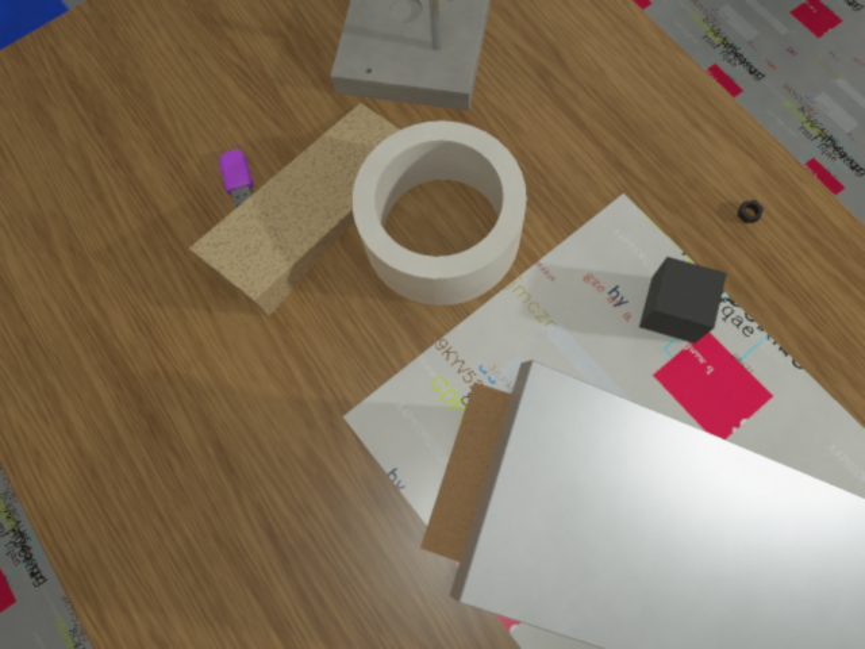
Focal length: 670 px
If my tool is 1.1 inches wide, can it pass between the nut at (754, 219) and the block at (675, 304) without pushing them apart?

yes

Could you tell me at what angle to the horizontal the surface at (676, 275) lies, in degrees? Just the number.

0

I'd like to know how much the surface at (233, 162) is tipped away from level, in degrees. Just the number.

1

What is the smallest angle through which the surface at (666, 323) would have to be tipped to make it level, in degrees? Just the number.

90

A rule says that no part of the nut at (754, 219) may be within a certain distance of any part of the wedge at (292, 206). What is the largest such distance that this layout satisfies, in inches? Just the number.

8.3

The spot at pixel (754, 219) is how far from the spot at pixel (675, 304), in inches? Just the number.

3.8

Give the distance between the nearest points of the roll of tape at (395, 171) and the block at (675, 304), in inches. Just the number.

3.4

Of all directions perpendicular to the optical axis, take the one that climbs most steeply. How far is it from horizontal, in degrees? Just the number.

17

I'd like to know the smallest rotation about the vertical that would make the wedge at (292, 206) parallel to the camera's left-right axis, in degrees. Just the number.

51

